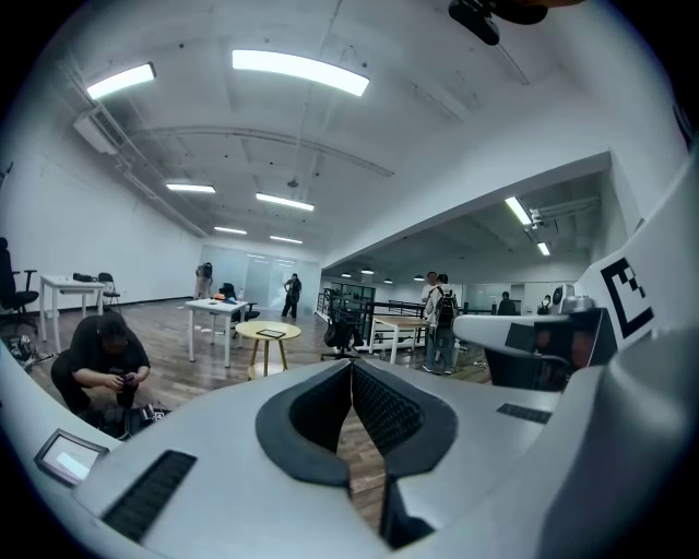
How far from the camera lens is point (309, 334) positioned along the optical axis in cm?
385.2

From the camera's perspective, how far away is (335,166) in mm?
2987

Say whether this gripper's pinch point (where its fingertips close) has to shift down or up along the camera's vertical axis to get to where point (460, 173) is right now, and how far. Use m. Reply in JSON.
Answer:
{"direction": "up", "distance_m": 1.208}

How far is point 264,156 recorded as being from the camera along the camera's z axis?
2682mm

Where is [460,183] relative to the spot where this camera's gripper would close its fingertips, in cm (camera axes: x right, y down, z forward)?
(115.2, -106.6, 131.9)

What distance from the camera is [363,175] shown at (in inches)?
124.91

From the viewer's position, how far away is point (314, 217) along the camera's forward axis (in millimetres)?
5614

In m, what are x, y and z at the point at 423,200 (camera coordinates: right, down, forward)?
(0.943, -1.032, 1.948)

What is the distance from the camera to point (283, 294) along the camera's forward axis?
622.6cm

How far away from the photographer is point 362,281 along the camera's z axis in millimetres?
6854

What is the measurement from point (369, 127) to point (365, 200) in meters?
1.87

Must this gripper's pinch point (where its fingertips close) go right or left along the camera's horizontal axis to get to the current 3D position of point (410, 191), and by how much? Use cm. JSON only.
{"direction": "right", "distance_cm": 86.7}

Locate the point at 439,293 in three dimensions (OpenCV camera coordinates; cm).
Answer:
(142.3, 23.0, 247.3)

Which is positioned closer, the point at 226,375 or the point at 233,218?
the point at 226,375

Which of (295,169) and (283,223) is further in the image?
(283,223)

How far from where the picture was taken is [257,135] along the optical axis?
1.91 meters

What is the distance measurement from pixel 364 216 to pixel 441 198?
85.76 inches

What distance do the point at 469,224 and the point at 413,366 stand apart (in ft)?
13.60

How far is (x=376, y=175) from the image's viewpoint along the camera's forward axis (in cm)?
311.1

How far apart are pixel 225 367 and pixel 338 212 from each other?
482.6 centimetres

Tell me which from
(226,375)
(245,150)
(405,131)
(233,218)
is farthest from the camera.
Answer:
(233,218)

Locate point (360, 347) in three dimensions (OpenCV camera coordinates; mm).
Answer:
(191, 1348, 3087)

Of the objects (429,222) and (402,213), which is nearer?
(429,222)

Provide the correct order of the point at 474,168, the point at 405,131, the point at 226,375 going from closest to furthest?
the point at 474,168 < the point at 226,375 < the point at 405,131

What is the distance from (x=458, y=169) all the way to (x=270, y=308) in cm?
677.8

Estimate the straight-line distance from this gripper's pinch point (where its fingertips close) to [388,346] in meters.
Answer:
3.44

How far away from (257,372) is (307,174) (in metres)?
3.79
